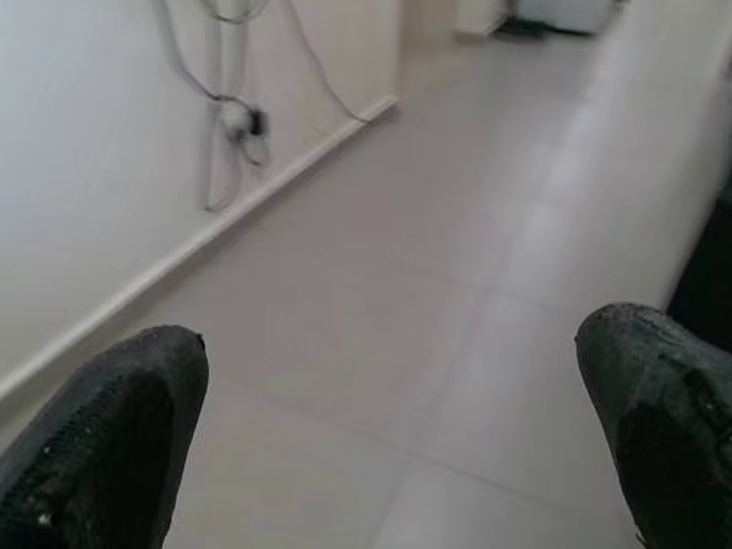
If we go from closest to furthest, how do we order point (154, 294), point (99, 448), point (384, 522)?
point (99, 448)
point (384, 522)
point (154, 294)

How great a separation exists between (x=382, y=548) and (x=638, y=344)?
841 mm

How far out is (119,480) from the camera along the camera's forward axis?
0.069 m

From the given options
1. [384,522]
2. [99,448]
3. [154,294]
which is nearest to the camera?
[99,448]

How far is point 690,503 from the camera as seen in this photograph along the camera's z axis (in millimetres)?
71

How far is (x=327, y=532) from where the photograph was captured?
847 millimetres

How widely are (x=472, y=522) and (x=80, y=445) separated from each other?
0.895m

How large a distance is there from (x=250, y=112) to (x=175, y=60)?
274mm

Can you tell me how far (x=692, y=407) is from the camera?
0.235 feet

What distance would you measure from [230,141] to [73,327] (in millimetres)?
525

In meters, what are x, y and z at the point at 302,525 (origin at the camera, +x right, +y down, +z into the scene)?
(-0.092, 0.363, 0.851)

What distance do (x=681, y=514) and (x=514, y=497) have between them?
90.2 centimetres

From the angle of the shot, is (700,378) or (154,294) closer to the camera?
(700,378)

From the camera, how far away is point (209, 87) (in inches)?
46.92

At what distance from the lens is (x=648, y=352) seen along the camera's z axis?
0.083 m

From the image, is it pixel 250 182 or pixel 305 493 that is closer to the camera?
pixel 305 493

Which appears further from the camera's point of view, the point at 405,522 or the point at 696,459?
the point at 405,522

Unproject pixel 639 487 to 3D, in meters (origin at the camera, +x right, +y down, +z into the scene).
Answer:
(0.037, 0.029, 0.081)

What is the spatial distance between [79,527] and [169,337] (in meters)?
0.034

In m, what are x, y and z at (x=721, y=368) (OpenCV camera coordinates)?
(0.044, 0.011, 0.074)

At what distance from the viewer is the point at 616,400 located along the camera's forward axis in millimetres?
87

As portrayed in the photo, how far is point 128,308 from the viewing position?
1.148 metres

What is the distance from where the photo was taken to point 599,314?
100 mm
